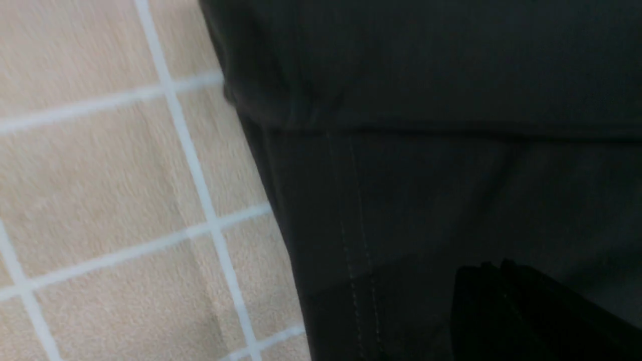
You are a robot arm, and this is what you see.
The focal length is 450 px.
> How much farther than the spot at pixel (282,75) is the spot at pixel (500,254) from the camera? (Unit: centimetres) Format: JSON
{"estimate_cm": 3.3}
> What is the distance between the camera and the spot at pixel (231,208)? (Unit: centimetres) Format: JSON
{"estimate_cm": 12.0}
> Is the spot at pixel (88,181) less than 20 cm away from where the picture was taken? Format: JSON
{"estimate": true}
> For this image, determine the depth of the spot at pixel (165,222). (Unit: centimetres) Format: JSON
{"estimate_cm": 11.5}
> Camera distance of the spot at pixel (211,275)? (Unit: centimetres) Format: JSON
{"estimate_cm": 12.1}
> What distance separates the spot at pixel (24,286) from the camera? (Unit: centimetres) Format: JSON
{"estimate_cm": 10.7}
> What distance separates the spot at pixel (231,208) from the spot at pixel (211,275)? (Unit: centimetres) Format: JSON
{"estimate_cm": 1.9}
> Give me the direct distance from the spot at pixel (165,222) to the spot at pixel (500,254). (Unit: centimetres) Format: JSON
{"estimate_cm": 10.7}
